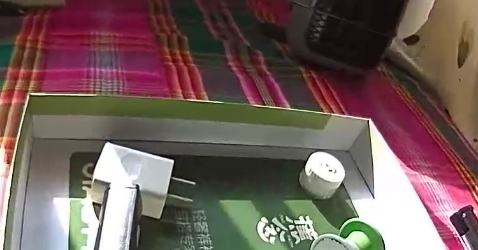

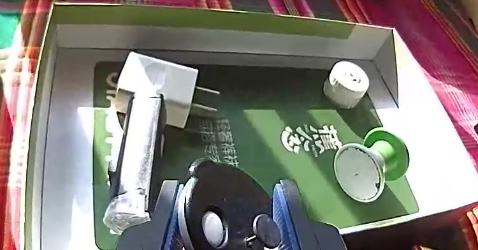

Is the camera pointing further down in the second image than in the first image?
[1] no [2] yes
[2]
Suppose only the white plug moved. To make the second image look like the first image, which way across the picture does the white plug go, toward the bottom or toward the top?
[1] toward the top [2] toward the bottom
[2]
